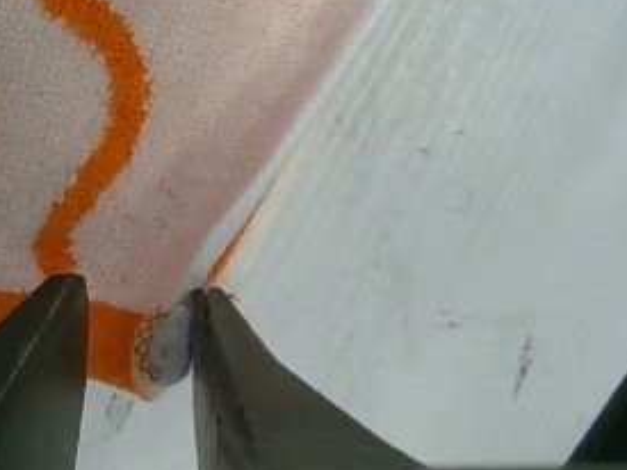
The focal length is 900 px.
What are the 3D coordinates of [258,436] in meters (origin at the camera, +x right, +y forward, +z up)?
(-0.005, 0.085, -0.019)

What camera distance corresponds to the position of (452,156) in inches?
7.72

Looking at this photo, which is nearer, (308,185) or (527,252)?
(308,185)

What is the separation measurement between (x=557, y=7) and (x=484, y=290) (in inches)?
2.62

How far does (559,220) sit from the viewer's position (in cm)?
21.9

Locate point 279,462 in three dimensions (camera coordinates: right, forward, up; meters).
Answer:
(-0.003, 0.078, -0.019)

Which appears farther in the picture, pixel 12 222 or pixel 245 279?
pixel 245 279

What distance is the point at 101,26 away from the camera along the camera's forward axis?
0.143m

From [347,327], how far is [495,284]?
39mm

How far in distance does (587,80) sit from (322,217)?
0.066 m

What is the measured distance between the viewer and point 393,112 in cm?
18.4

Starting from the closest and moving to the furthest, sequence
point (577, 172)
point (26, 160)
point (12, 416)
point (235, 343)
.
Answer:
point (12, 416)
point (235, 343)
point (26, 160)
point (577, 172)

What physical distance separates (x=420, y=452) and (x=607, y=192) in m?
0.078

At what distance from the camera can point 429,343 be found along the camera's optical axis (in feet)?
0.719

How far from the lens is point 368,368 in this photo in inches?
8.42

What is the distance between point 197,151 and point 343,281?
0.170 ft

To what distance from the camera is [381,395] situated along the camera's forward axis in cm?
22.0

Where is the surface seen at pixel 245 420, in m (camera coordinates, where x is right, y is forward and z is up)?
(-0.007, 0.089, -0.018)

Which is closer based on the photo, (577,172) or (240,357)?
(240,357)

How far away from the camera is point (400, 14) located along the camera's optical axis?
17.4 centimetres

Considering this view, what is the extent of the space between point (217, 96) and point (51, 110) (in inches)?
1.19

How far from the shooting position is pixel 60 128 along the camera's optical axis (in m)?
0.148

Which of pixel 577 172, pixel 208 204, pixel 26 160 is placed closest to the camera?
pixel 26 160
